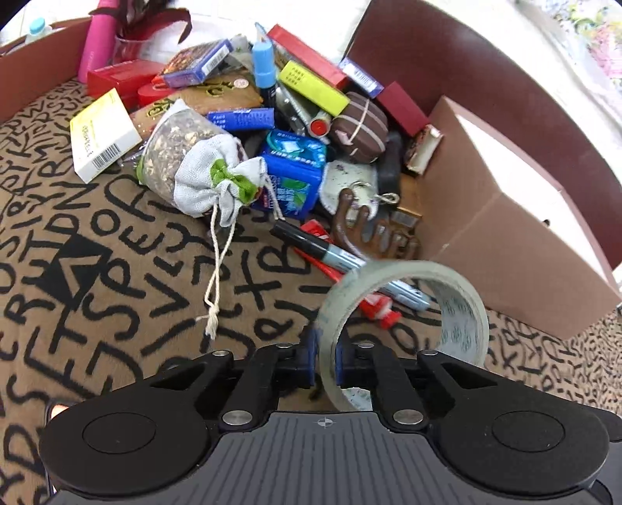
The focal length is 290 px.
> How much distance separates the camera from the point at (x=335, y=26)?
Approx. 12.4 in
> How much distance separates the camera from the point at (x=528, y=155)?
Approx. 14.8 in
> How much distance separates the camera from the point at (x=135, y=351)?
Approx. 5.5 in
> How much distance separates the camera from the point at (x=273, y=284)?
Approx. 8.3 in
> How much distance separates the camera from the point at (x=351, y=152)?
Approx. 10.2 in
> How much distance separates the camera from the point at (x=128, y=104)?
Approx. 9.9 in
